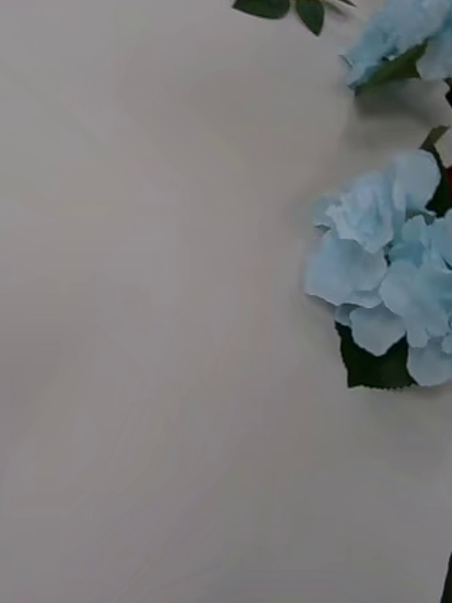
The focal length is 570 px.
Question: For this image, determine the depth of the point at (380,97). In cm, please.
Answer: It's 57.0 cm away.

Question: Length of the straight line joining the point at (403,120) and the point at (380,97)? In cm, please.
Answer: The distance is about 3.4 cm.

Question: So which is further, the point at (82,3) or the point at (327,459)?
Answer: The point at (82,3) is further.

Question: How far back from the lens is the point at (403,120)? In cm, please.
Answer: Close to 56.4 cm.

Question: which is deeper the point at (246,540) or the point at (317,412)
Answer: It would be the point at (317,412).

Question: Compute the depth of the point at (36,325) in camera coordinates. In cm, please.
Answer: Depth: 31.7 cm.

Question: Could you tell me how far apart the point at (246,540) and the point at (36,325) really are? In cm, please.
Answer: Close to 16.3 cm.

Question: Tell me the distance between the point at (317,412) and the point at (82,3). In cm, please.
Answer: Somewhere around 39.1 cm.

